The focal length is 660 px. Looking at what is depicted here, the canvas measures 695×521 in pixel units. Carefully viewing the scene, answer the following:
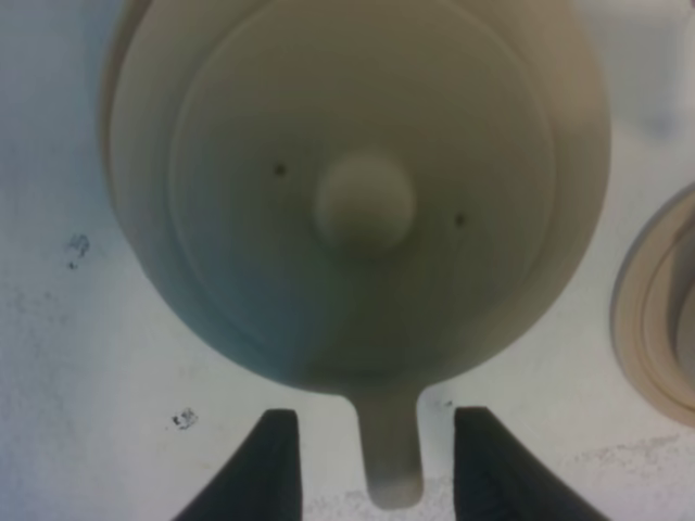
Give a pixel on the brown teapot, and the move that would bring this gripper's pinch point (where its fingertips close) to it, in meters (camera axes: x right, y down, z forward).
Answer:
(364, 206), offset (-0.002, -0.038, -0.030)

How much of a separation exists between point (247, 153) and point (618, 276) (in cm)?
12.2

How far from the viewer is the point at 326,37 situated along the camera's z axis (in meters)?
0.091

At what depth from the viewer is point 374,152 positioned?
9.3 cm

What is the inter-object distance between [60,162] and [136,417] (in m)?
0.071

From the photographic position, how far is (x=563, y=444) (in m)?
0.193

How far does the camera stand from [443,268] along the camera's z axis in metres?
0.100

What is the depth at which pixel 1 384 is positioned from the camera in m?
0.176

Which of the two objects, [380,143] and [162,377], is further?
[162,377]

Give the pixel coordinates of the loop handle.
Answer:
(389, 461)

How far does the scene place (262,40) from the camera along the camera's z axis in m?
0.092

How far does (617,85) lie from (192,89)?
0.113 meters

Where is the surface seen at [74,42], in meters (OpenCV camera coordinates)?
(-0.064, -0.051, 0.151)

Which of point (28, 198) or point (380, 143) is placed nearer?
point (380, 143)

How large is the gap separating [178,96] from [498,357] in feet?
0.393

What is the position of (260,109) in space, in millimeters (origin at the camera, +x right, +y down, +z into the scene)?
(-13, -22, 93)

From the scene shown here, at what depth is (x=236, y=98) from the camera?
9.4 cm

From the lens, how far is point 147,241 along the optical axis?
0.109m
